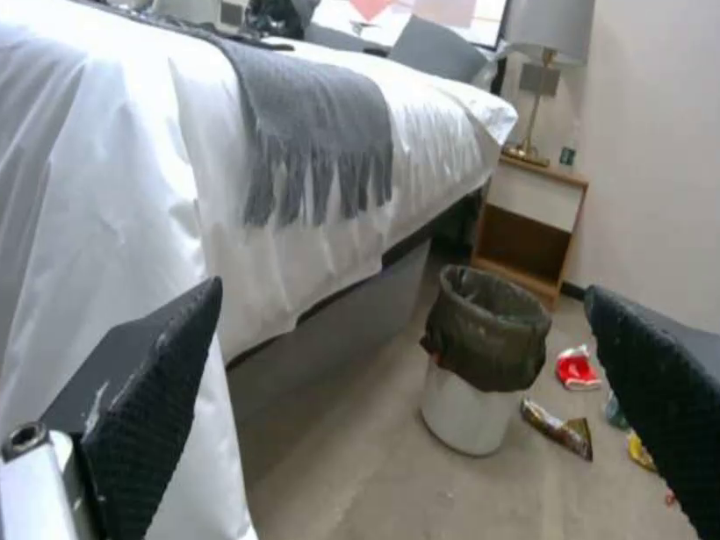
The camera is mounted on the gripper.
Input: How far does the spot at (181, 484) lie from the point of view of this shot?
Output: 35.3 cm.
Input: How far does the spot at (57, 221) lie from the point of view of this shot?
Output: 38.0 cm.
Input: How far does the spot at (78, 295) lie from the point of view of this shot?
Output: 37.2 cm.
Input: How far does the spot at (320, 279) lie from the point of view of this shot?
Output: 72.0 cm.
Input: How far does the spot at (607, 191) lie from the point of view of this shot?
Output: 192.0 cm.
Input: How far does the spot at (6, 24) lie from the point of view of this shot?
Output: 43.0 cm.
